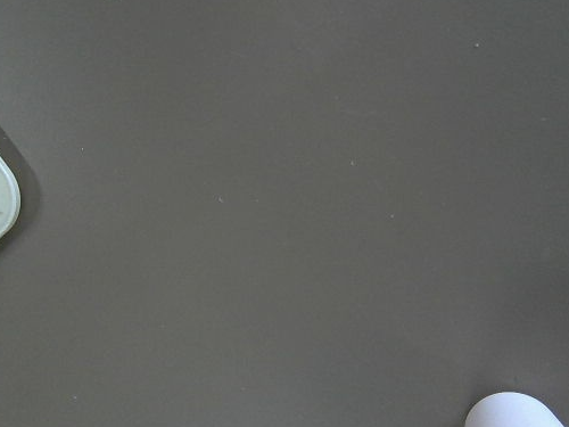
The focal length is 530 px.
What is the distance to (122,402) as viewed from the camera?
0.428 m

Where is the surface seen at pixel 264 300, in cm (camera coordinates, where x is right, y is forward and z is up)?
(-1.4, 35.9, -5.9)

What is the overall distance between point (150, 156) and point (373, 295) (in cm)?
16.9

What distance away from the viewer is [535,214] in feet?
0.970

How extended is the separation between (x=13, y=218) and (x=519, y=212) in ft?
1.119

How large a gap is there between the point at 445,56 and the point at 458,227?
0.095 m

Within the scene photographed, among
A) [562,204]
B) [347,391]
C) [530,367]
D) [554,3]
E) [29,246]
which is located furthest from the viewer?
[29,246]

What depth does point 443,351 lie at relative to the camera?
1.111ft

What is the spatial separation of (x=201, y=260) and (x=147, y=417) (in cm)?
15.9

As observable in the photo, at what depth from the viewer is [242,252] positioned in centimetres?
35.0

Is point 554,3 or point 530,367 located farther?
point 530,367

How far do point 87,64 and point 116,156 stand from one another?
0.200 ft

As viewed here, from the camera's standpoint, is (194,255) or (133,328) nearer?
(194,255)

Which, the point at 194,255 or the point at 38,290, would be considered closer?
the point at 194,255

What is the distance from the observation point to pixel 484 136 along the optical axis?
288 mm

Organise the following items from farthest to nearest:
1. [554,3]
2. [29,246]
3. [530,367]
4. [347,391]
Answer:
[29,246] > [347,391] > [530,367] > [554,3]

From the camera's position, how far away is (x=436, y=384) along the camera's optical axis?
1.144 ft

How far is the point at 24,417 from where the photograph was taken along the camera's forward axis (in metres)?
0.466

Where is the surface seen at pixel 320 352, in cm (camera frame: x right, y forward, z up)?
(2.4, 36.3, -9.5)

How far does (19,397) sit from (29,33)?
0.315m

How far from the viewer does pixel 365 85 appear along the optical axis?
0.294 m

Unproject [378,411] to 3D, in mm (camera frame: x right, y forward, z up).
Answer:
(64, 368, -136)

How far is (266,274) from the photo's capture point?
1.155 feet
